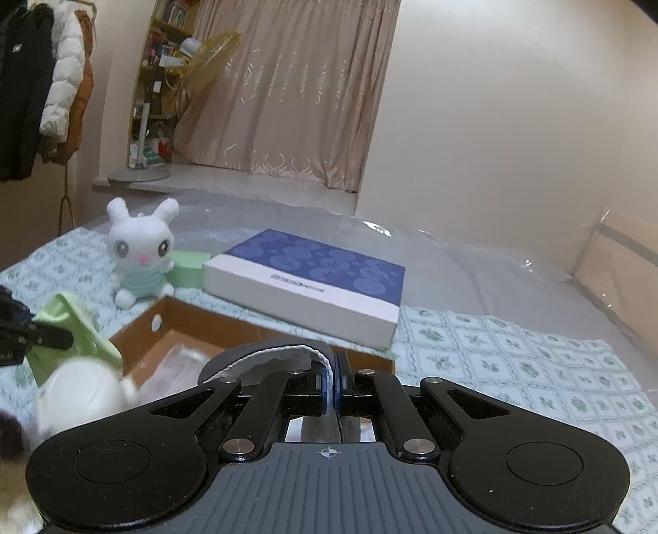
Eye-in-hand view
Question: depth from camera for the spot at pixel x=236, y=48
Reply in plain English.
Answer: The depth of the spot at pixel x=236, y=48 is 49.3 inches.

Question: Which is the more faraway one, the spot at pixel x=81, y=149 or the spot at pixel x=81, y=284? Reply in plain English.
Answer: Between the spot at pixel x=81, y=284 and the spot at pixel x=81, y=149, the one that lies farther from the camera is the spot at pixel x=81, y=149.

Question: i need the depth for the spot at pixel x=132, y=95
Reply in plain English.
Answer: The image puts the spot at pixel x=132, y=95 at a depth of 50.9 inches.

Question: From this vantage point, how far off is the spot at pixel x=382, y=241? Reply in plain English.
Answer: The spot at pixel x=382, y=241 appears at a camera distance of 39.4 inches.

